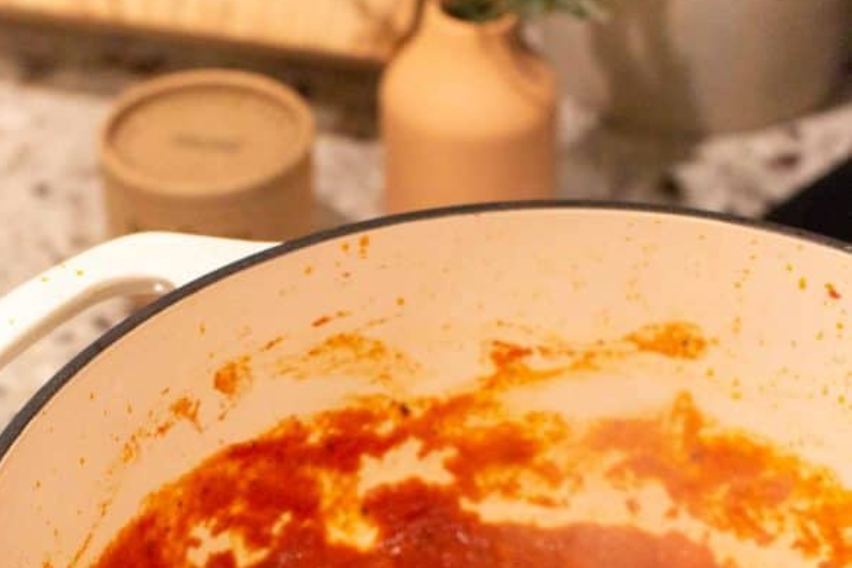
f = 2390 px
Find the true width of the beige vase.
3.1 in
Give an estimate of the overall length of the canister lid.
3.9 in
If I'm looking through this camera, how far away is the beige vase?
42.4 in
